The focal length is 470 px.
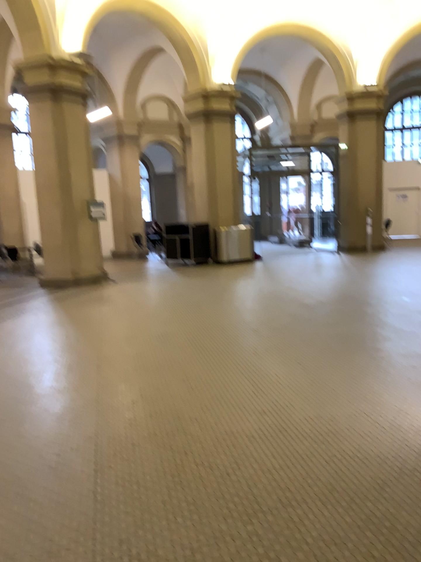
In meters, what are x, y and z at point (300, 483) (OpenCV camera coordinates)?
(0.49, 1.11, 2.56)

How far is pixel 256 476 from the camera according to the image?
8.66 feet

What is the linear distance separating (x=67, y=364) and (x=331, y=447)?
2.84m

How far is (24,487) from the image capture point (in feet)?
8.71

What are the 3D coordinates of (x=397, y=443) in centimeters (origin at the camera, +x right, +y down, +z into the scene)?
(116, 102, 292)

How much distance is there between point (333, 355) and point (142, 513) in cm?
275

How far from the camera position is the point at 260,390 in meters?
3.87

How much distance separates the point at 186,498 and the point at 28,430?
4.89 feet

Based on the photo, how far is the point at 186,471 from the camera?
272 cm

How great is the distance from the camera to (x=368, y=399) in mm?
3582

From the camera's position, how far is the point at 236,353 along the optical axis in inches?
190

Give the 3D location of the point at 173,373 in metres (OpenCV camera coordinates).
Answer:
(-0.36, 0.88, 4.37)

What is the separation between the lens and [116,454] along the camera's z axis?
2.96 m

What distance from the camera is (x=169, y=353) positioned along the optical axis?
16.2 ft

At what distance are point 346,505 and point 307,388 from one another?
1.52m

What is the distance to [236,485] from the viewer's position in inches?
101

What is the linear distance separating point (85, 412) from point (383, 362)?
8.84ft
